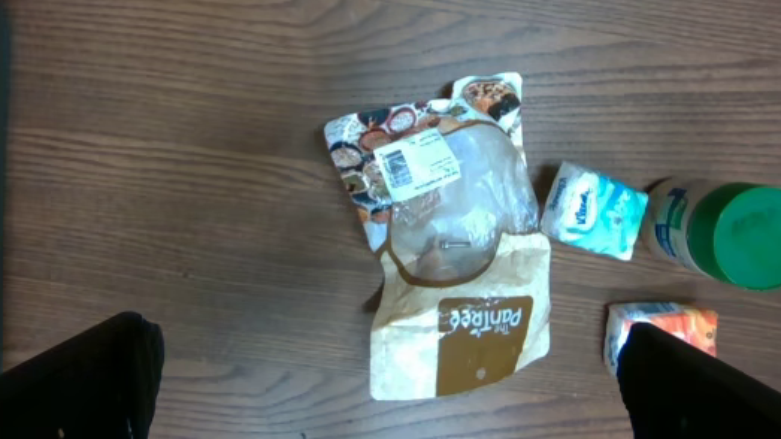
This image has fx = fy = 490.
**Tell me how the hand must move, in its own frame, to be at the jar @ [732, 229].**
right: 211 mm, down: 89 mm, forward: 178 mm

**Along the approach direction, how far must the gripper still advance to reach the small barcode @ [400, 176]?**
approximately 211 mm

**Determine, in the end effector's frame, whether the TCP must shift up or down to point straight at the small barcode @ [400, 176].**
down

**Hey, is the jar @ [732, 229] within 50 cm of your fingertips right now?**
yes

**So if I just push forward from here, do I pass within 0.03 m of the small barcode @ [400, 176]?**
no

